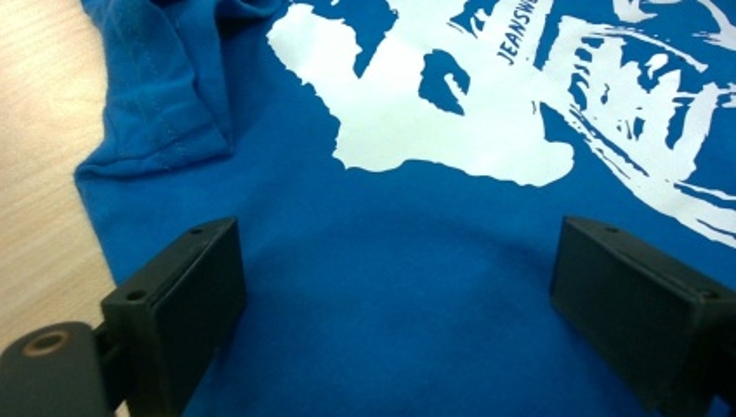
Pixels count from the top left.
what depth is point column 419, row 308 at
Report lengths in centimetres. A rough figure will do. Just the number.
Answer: 9
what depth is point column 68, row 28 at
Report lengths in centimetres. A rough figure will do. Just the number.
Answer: 16
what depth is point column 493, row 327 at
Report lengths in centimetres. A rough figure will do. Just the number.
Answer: 9
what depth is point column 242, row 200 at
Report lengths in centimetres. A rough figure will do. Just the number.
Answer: 10
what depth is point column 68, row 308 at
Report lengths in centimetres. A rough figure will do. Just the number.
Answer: 10
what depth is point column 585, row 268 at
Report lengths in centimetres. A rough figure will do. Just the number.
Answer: 8
